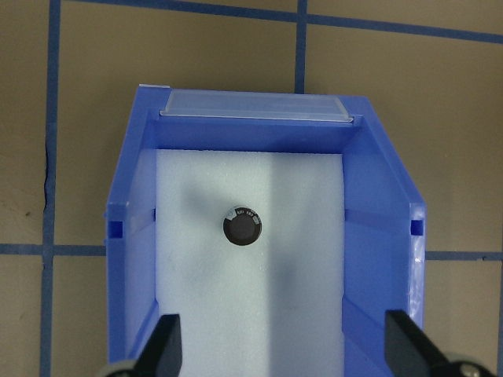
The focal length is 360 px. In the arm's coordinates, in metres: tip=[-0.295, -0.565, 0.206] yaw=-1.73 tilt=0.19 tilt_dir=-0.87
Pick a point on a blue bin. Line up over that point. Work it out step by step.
Blue bin: pixel (385, 208)
Where the gripper would land: (243, 259)
Error right in the picture ~ 0.106 m
Error up in the picture ~ 0.048 m
Picture right, in the arm's axes = (cos(yaw), sin(yaw)) = (cos(-1.73), sin(-1.73)) = (-0.159, -0.987)
Picture up, in the arm's axes = (-sin(yaw), cos(yaw)) = (0.987, -0.159)
Move = error right * picture right + error up * picture up = 0.106 * (-0.159, -0.987) + 0.048 * (0.987, -0.159) = (0.031, -0.112) m
New position = tip + move = (-0.295, -0.565) + (0.031, -0.112) = (-0.264, -0.677) m
Length of the move = sqrt(0.031**2 + (-0.112)**2) = 0.116 m
Lined up before moving (within 0.02 m)? 0.116 >= 0.02, so no
